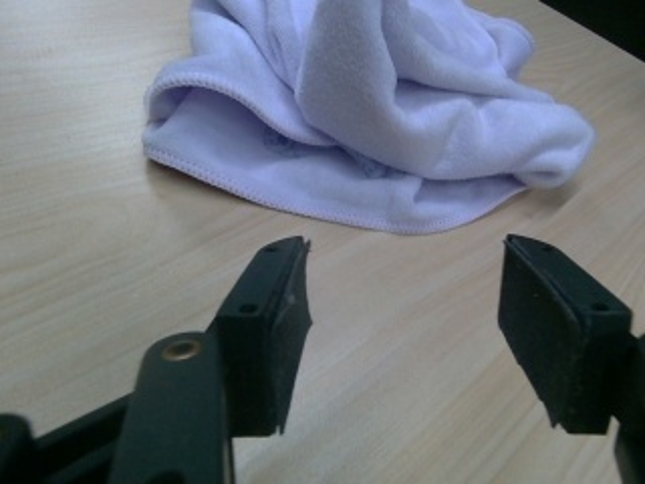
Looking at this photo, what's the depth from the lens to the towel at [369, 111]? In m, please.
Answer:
About 0.210 metres.
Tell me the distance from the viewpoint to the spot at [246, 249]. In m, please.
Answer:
Maybe 0.203 metres.
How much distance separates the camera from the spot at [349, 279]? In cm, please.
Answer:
I'd say 20.4 centimetres.
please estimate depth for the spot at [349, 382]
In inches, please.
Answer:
I'd estimate 6.8 inches.
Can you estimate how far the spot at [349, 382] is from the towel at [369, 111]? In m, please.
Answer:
Straight line: 0.124 metres.
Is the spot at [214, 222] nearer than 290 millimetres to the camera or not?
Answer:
Yep
